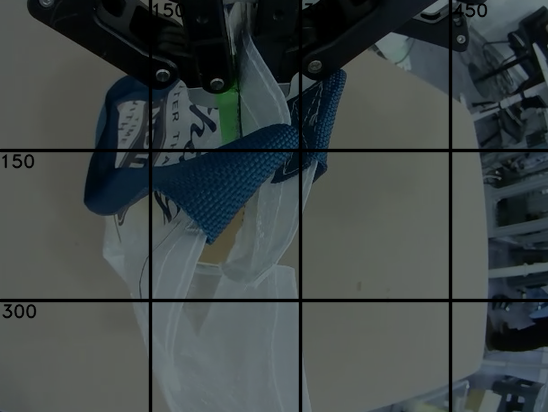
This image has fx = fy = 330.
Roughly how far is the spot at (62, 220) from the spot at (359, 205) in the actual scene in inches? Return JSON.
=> {"estimate_in": 14.5}
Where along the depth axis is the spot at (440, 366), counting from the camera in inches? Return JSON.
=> {"estimate_in": 18.1}
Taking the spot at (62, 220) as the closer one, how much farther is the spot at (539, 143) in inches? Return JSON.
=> {"estimate_in": 40.6}
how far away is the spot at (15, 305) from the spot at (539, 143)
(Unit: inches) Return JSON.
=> {"estimate_in": 80.9}
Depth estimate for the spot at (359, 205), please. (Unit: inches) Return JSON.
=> {"estimate_in": 17.1}
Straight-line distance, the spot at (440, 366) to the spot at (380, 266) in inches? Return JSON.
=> {"estimate_in": 9.2}
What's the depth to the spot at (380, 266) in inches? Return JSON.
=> {"estimate_in": 17.1}
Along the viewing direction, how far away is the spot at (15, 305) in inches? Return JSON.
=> {"estimate_in": 9.9}
